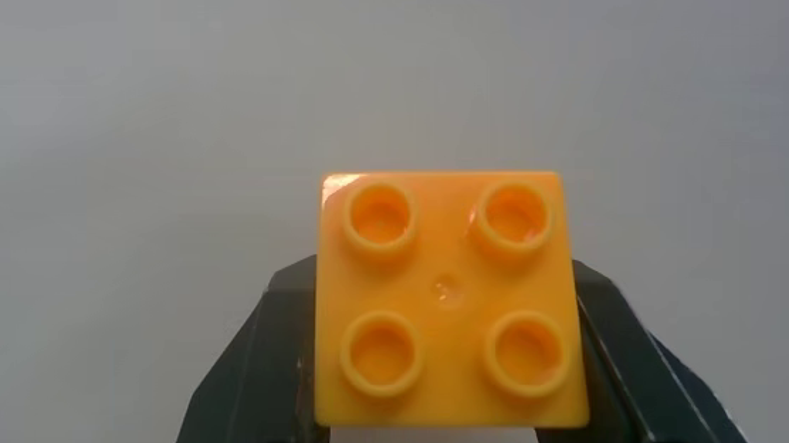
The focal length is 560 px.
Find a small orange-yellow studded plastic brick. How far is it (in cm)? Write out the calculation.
Pixel: (449, 324)
Endpoints: (317, 299), (575, 299)
Size in pixels = 575 - 317 = 258 px
Real size ≈ 3.3 cm
Depth = focal length * real size / size in pixels = 560 * 3.3 / 258 = 7.2 cm
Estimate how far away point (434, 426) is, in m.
0.070
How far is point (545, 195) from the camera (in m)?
0.073
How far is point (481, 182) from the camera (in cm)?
7.6
